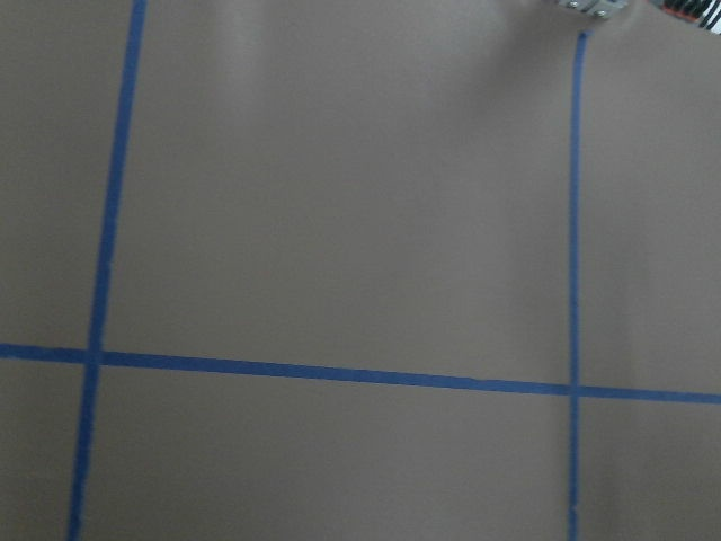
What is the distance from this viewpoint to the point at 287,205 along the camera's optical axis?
1.385 feet

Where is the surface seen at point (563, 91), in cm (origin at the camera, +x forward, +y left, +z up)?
(50.7, -19.6, 17.6)

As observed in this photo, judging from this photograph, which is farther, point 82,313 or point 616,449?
point 616,449

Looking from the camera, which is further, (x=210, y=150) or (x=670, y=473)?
(x=670, y=473)

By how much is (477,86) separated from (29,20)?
0.36 m

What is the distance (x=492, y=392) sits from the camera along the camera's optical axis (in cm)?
45.5

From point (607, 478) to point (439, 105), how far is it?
14.64 inches

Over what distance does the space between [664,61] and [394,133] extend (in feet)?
1.04

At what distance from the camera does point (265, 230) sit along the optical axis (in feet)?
1.36

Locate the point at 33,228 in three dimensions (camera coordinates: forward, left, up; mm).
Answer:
(370, 232, 32)

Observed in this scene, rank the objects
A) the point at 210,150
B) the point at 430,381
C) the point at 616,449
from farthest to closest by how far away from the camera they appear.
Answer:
1. the point at 616,449
2. the point at 430,381
3. the point at 210,150

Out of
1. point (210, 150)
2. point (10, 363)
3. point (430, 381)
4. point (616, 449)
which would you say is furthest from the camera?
point (616, 449)

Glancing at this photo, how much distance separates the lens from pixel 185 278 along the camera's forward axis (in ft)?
1.30

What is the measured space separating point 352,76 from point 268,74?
0.07m

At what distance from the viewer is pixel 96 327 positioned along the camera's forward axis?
375mm

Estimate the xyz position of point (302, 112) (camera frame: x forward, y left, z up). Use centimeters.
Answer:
(43.3, 4.8, 13.3)

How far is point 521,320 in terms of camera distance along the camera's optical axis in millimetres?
470

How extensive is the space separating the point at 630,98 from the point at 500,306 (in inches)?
10.27

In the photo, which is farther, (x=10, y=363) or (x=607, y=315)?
(x=607, y=315)

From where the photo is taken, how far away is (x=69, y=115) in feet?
1.26

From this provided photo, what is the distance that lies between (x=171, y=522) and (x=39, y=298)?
0.18 m

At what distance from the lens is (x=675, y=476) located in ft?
1.64

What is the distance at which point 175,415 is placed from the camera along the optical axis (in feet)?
1.26
